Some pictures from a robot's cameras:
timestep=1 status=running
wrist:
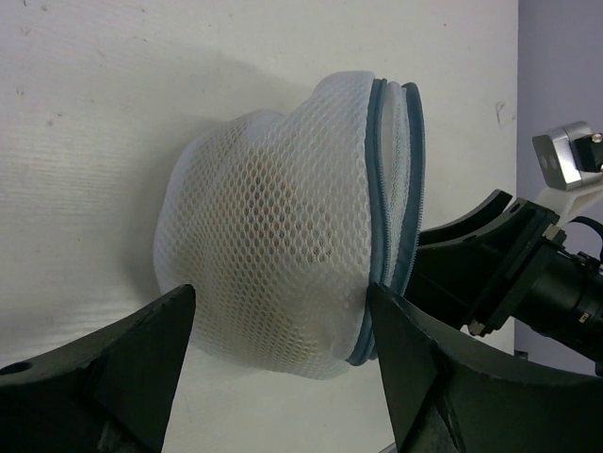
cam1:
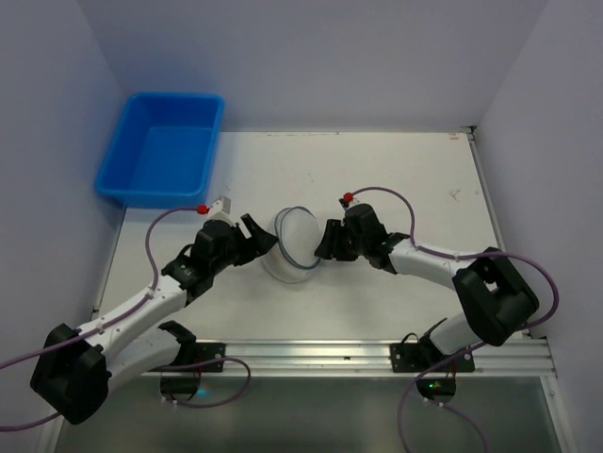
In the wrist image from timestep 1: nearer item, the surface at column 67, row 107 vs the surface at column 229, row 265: the surface at column 229, row 265
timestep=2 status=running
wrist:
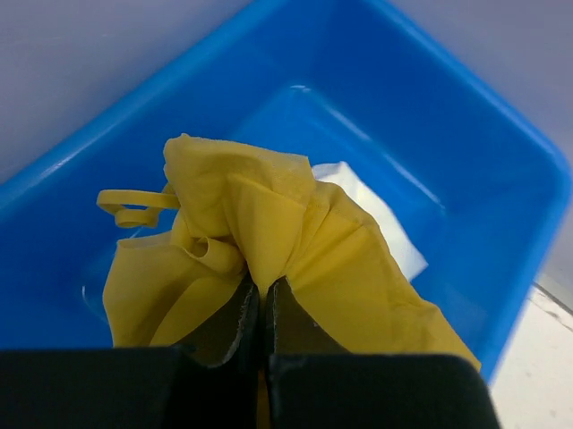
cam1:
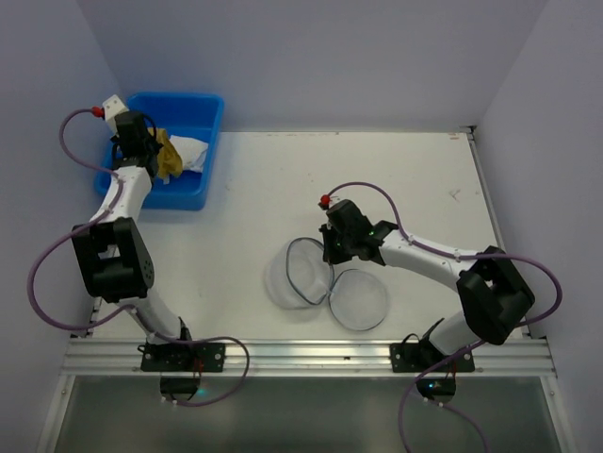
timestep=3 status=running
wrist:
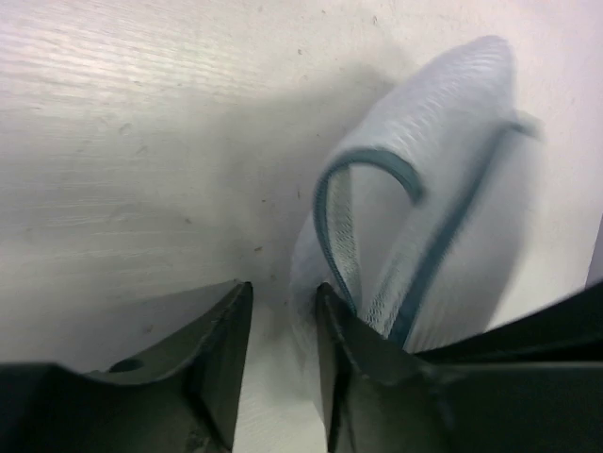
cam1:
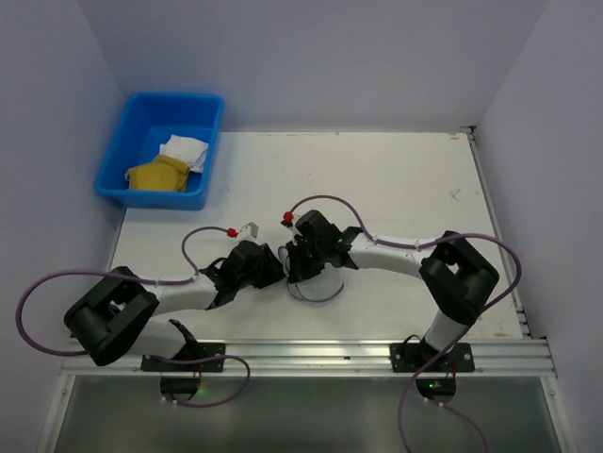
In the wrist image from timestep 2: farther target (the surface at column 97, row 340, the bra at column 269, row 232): the surface at column 97, row 340
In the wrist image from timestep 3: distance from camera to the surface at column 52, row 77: 0.096 m
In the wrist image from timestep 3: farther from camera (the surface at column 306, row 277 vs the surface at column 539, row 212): the surface at column 539, row 212
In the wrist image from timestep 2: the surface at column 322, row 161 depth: 0.394 m
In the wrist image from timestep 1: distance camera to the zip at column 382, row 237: 0.146 m
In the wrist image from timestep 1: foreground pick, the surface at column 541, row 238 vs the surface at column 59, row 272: the surface at column 59, row 272
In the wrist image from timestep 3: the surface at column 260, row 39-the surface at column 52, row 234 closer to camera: the surface at column 52, row 234
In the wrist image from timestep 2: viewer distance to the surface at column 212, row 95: 0.293 m
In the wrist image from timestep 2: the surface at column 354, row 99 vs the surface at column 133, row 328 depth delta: 0.257 m
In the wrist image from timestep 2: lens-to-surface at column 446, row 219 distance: 0.395 m
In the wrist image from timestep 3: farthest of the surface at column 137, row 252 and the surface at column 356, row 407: the surface at column 137, row 252
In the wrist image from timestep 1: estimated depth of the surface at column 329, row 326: 0.158 m
